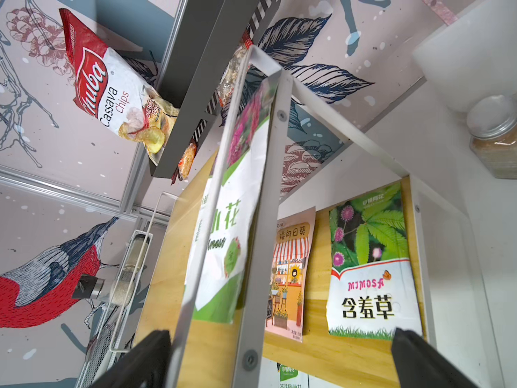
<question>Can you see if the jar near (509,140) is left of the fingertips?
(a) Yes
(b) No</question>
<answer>(b) No</answer>
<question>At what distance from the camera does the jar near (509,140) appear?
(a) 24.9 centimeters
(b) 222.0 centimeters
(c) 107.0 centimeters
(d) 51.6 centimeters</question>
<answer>(a) 24.9 centimeters</answer>
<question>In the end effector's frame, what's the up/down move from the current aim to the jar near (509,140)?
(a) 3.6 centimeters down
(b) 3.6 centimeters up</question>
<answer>(b) 3.6 centimeters up</answer>
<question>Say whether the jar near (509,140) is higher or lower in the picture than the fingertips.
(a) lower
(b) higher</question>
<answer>(b) higher</answer>
